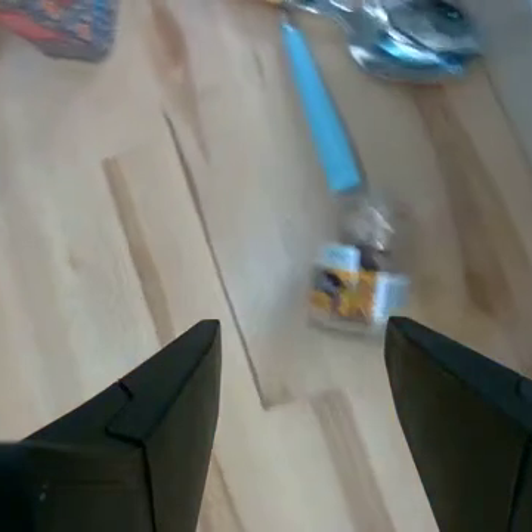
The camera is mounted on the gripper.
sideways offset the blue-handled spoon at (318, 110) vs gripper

1.3 centimetres to the right.

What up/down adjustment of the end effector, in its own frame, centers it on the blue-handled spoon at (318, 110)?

4.3 centimetres up.

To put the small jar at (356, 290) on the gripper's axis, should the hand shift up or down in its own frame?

Down.

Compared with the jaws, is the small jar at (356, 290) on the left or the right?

Right.

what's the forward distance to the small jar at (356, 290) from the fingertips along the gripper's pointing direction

About 8.3 centimetres.

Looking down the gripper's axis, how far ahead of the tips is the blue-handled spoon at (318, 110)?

About 14.5 centimetres.

